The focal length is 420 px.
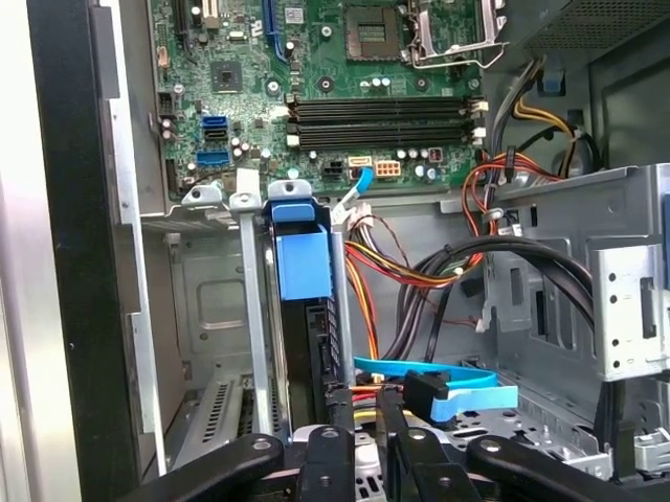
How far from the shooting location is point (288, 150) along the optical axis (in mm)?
309

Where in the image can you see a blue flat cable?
[461, 392]

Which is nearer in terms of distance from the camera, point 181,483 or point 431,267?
point 181,483

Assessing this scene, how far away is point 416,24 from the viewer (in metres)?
0.318

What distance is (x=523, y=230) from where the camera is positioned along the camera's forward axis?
0.978 ft

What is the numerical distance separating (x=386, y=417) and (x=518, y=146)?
0.980 feet

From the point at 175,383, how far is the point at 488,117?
316 millimetres

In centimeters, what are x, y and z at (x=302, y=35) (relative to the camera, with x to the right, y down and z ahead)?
(-2.5, -16.7, 31.0)

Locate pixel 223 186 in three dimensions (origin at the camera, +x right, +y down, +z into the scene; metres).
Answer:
(-0.081, -0.051, 0.301)

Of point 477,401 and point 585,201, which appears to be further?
point 585,201

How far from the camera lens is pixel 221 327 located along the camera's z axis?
0.319 metres

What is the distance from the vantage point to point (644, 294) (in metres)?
0.192

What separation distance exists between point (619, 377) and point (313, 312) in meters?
0.145

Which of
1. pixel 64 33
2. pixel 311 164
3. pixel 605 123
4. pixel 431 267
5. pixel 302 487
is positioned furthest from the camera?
pixel 605 123

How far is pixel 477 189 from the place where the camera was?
0.337 m

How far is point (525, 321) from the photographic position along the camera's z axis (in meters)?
0.297

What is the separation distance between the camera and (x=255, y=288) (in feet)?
0.561

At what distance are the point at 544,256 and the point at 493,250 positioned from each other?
34mm
